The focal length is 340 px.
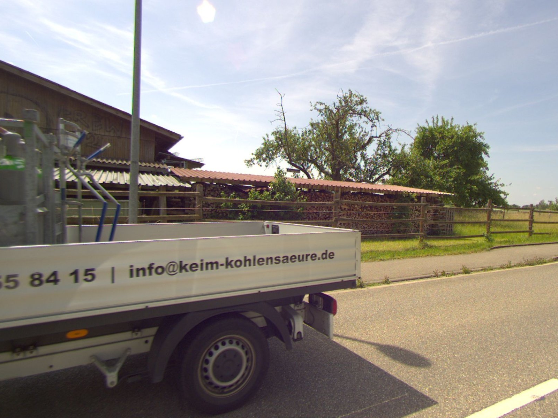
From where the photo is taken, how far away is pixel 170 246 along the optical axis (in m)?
2.28

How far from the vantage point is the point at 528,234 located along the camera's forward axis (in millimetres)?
14225

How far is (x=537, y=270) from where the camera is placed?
329 inches

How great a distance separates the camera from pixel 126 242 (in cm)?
246

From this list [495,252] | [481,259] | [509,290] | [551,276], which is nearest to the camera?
[509,290]

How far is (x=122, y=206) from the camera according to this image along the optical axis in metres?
2.49

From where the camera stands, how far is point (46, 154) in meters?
2.39

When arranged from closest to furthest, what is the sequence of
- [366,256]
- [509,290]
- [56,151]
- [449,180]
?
[56,151], [366,256], [509,290], [449,180]

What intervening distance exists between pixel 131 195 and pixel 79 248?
50 cm

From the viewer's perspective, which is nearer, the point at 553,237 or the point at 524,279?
the point at 524,279

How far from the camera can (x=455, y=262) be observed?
29.1 feet

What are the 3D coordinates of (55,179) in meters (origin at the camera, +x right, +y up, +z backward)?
(-1.49, 0.19, -2.41)

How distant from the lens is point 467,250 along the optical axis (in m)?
11.2

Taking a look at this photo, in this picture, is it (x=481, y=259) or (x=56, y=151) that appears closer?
(x=56, y=151)

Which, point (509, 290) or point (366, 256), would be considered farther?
point (509, 290)

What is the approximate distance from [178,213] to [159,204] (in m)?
0.24

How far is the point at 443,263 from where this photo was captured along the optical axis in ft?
28.7

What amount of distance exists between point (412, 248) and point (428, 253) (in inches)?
308

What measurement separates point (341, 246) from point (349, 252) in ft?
0.30

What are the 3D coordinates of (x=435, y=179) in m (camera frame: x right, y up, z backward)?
(11.06, 2.04, -23.63)

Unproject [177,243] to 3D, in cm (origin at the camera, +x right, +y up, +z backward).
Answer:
(-74, -25, -259)

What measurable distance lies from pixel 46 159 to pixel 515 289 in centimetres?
743

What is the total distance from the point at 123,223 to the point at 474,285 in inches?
265
